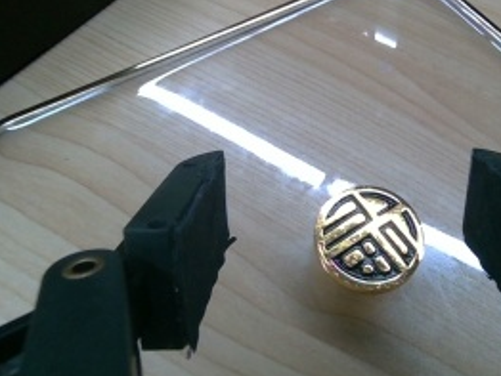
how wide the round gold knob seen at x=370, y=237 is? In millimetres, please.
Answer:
My estimate is 33 millimetres.
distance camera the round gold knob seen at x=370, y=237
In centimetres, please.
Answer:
Estimated at 12.6 centimetres.
